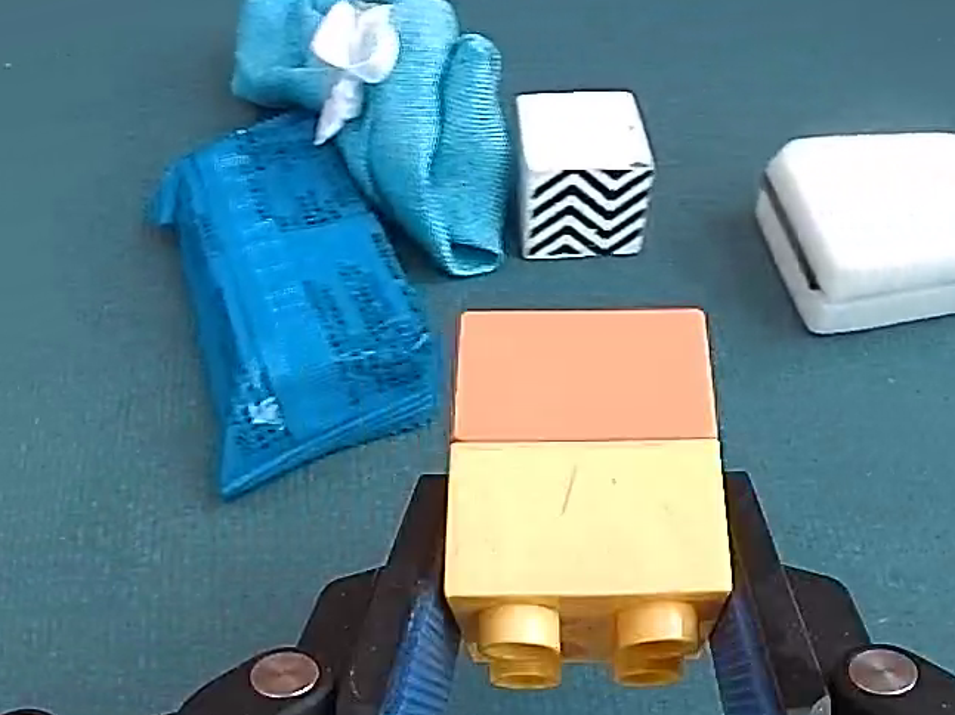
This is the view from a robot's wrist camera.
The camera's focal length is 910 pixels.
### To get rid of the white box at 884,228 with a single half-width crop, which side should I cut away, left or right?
right

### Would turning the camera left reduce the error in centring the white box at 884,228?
no

